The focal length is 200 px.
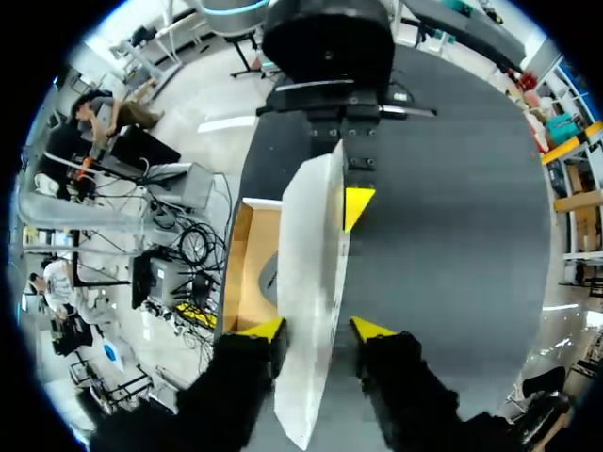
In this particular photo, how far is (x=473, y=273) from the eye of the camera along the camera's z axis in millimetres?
238

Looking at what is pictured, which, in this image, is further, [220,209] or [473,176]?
[220,209]

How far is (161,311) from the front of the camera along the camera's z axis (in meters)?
1.077

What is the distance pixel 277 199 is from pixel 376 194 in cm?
14.2

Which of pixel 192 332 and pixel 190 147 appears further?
pixel 190 147

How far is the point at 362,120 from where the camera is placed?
0.119 m

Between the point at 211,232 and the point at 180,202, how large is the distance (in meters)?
0.243

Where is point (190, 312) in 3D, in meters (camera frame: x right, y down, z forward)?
(-0.818, 0.467, 1.053)

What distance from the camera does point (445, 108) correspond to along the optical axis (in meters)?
0.262

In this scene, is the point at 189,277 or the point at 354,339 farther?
the point at 189,277

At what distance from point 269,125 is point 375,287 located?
1.015 feet

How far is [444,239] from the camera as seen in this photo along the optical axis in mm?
249

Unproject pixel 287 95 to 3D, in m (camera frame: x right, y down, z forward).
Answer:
(-0.020, -0.107, 0.115)

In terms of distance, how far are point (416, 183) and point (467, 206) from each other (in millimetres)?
101

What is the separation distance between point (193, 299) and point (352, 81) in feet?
4.022

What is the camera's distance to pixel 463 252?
0.243 metres

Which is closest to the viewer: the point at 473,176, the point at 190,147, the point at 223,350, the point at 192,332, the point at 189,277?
the point at 223,350

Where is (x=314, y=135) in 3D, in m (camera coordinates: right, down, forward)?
(-0.001, -0.081, 0.136)

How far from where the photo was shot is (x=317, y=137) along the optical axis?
0.135m

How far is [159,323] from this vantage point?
3.748ft

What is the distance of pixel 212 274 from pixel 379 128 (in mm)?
1036

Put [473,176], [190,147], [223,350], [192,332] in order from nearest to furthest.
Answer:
[223,350], [473,176], [192,332], [190,147]

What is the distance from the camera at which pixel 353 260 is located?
0.261 m
